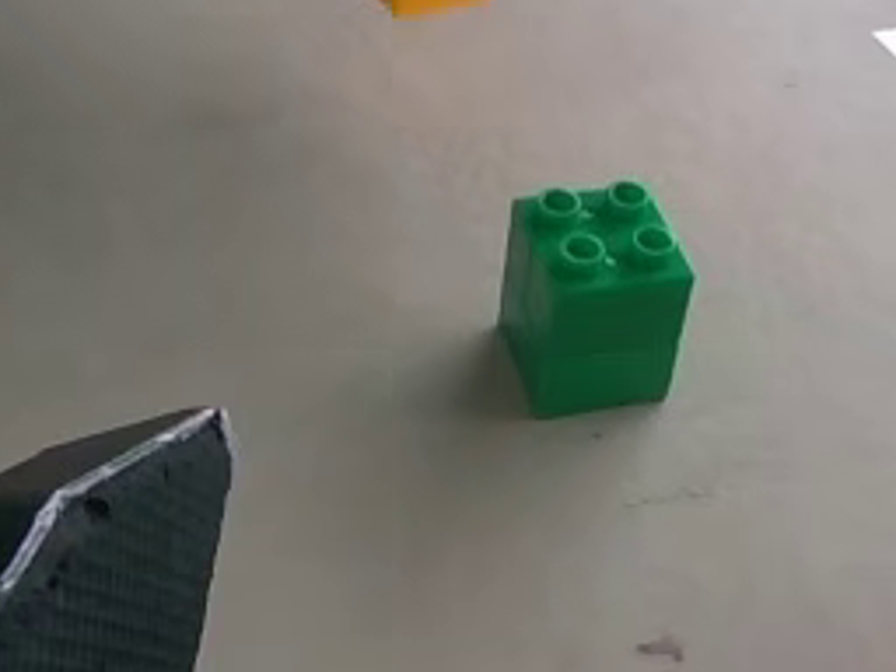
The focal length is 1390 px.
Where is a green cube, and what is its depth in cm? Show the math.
Position in the image: (596, 292)
Edge pixels: (581, 189), (611, 404)
Apparent span = √((611 - 581)² + (404 - 189)²) = 217 px
True span ≈ 4.6 cm
Depth = focal length · true span / apparent span = 1390 · 4.6 / 217 = 29.5 cm
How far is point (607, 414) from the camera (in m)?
0.30
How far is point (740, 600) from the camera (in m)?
0.27
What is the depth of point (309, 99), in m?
0.36
